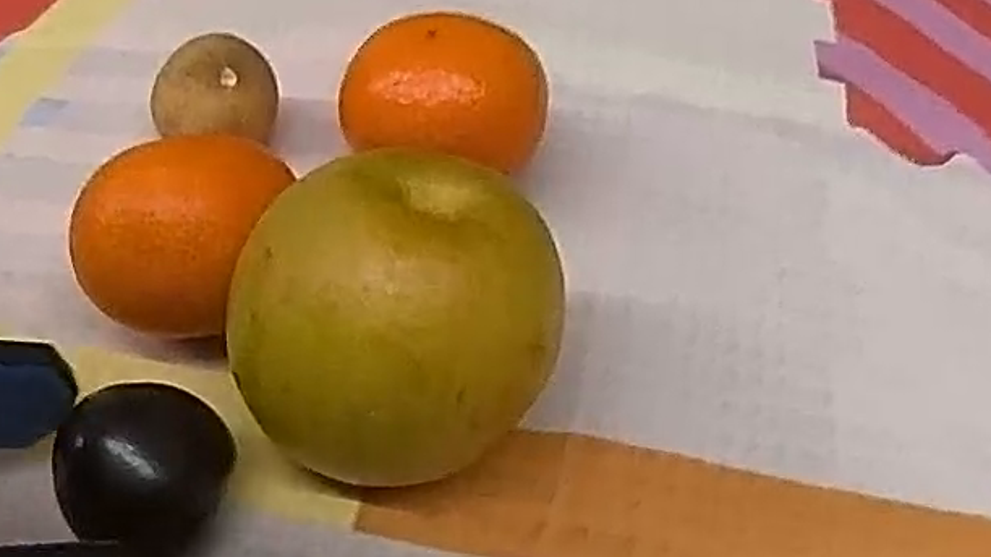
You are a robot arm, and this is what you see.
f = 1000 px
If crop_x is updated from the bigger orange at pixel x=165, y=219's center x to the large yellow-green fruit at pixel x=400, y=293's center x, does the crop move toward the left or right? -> right
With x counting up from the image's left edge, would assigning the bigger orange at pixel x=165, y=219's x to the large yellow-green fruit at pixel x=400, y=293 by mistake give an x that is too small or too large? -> too small
